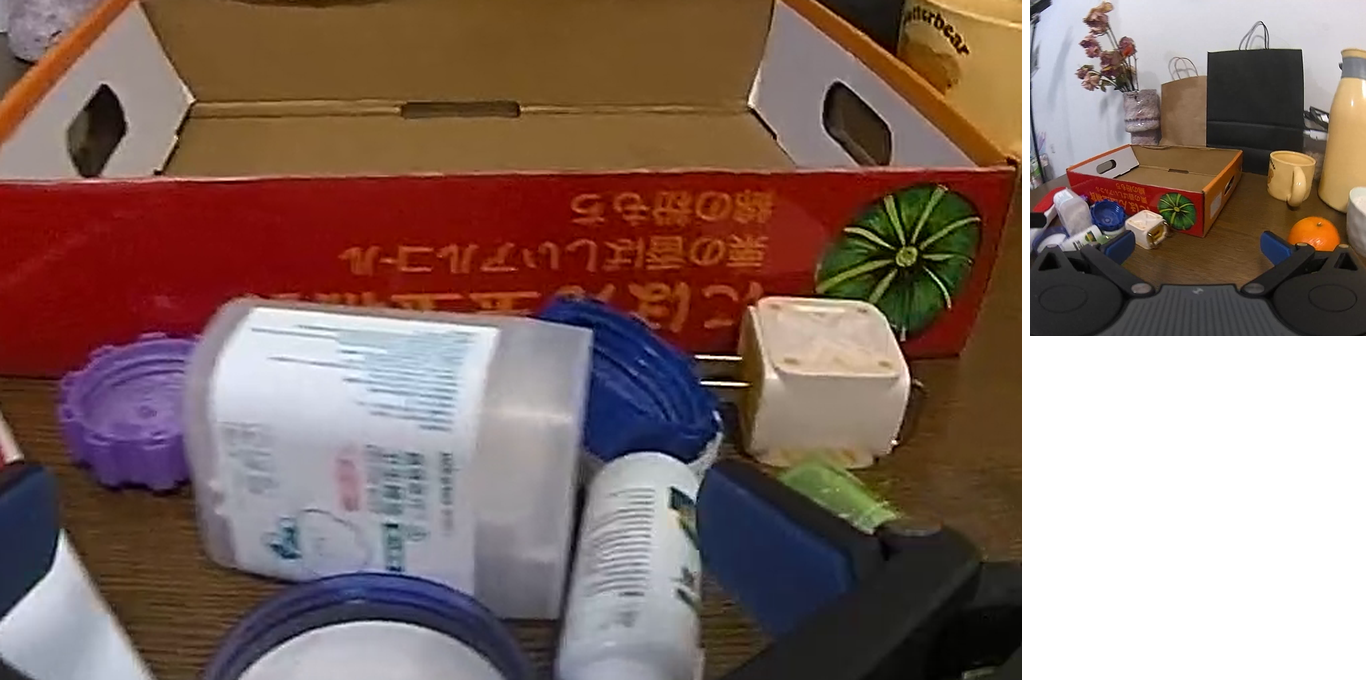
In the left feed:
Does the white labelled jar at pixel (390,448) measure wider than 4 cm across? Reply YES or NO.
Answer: YES
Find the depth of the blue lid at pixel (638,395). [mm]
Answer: That's 239 mm.
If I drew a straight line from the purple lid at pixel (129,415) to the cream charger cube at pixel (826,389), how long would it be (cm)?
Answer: Around 18.5 cm.
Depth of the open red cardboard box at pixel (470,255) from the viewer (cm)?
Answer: 27.8 cm or so.
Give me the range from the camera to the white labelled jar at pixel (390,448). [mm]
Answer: 194 mm from the camera.
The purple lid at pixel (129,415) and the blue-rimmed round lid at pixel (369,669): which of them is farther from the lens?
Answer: I think the purple lid.
